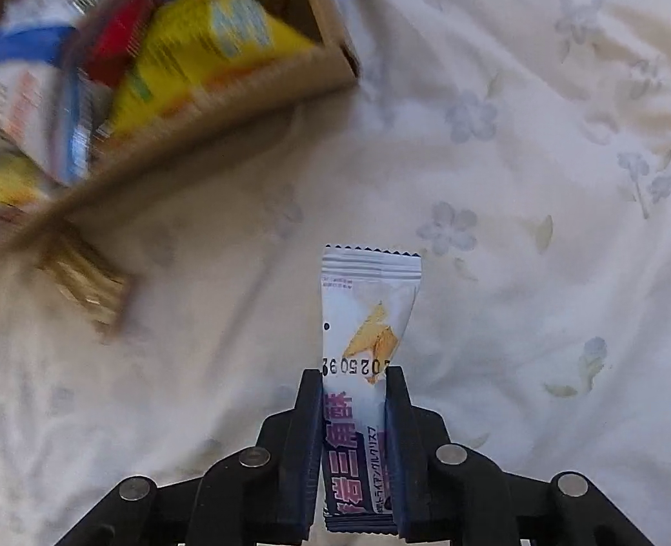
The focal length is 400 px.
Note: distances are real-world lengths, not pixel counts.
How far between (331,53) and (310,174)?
71mm

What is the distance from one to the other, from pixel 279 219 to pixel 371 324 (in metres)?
0.073

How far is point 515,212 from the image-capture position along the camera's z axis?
133mm

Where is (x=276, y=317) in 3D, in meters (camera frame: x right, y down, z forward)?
(-0.024, 0.018, 0.158)

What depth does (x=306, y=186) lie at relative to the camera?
16.3 cm

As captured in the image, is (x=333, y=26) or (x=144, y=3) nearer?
(x=333, y=26)

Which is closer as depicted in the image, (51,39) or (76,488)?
(51,39)

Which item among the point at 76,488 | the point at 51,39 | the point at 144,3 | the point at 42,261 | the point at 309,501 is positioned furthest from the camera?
the point at 42,261

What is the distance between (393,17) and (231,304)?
0.502 ft

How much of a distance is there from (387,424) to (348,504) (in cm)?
2.4

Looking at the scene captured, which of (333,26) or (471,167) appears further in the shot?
(471,167)

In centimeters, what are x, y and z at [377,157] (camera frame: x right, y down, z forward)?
(1.7, -4.7, 15.6)

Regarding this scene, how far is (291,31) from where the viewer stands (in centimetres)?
11.7

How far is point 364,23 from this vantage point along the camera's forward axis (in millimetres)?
169

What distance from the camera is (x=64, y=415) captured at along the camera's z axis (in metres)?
0.186

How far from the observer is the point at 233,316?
0.537 ft

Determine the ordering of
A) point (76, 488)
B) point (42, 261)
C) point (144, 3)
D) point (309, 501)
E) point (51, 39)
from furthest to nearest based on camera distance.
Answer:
point (42, 261)
point (76, 488)
point (144, 3)
point (51, 39)
point (309, 501)

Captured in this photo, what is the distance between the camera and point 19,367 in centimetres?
20.4

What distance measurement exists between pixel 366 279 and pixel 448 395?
0.055m

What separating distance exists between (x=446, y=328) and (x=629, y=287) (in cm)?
7.1

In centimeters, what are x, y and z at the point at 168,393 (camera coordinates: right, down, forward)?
(-7.8, 5.5, 16.7)

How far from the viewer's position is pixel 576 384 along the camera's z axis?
0.117m

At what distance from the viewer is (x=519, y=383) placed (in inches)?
4.89
